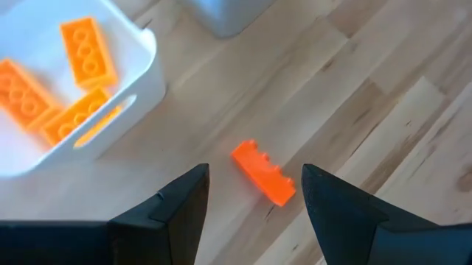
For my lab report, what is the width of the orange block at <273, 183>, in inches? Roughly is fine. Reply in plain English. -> My estimate is 1 inch.
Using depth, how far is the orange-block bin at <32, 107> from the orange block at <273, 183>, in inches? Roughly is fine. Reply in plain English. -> It's about 9 inches.
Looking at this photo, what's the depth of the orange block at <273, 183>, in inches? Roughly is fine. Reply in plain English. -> Roughly 8 inches.
